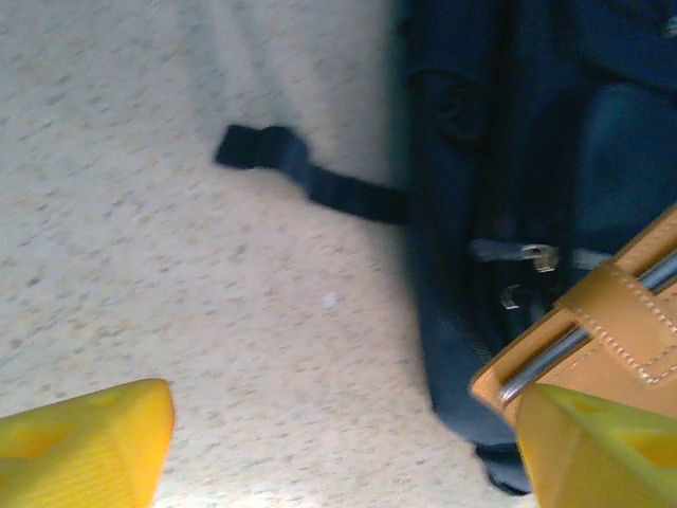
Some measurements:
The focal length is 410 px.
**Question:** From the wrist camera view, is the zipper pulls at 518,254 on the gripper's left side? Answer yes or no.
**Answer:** no

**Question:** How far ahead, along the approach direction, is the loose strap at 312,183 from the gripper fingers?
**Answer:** That'd be 17.1 centimeters.

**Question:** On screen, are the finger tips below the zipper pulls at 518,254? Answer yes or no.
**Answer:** Yes.

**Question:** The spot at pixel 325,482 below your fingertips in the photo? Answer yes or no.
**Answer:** Yes.

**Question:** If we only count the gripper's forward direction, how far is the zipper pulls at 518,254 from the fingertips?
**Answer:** About 12.9 centimeters, forward only.

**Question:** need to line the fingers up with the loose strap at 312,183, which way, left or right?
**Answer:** From what I can see, left.

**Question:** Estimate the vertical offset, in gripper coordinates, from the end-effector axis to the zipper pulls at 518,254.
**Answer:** Move 2.7 centimeters down.

